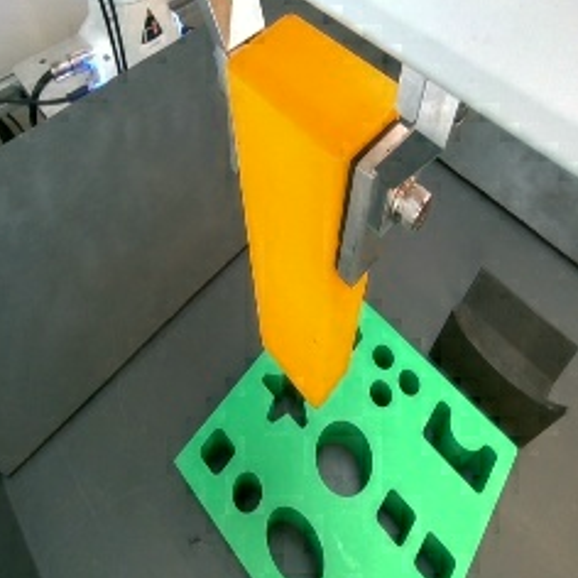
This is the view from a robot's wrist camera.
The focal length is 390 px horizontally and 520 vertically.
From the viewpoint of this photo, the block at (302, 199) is 5 in away.
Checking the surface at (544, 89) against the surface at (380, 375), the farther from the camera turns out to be the surface at (380, 375).
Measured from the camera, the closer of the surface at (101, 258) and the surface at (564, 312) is the surface at (101, 258).
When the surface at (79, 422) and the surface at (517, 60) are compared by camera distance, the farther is the surface at (79, 422).
